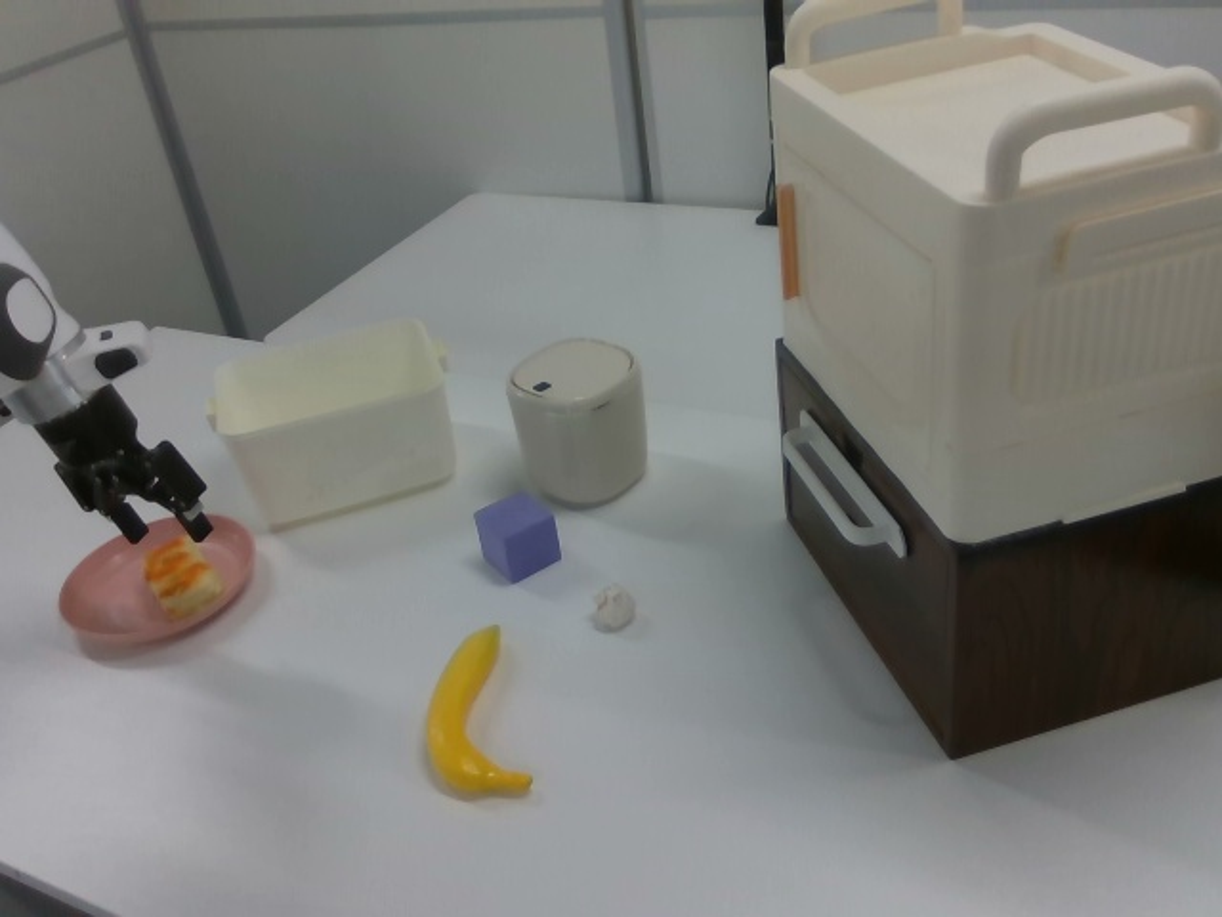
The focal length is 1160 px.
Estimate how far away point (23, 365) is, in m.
0.890
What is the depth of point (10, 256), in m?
0.944
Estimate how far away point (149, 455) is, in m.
1.027
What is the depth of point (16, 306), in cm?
88.9
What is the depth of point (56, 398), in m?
0.985
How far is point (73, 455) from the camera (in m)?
1.020
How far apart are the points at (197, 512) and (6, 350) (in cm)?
25.3
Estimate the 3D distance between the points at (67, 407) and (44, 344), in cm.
10.9
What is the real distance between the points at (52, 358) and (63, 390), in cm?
2.9
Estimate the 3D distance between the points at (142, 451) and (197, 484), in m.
0.057
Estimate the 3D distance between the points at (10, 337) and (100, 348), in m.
0.118
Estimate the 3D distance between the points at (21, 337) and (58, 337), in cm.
9.8
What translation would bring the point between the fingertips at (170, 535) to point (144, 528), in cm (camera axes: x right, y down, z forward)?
-3.6, -0.6, 2.5
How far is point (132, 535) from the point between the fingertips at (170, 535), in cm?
4.4
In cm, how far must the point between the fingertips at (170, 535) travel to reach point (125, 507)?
5.5
